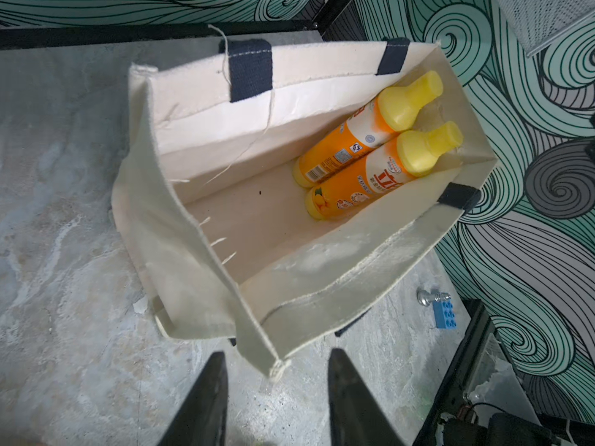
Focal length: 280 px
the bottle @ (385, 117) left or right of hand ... right
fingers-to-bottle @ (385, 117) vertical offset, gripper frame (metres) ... up 0.02
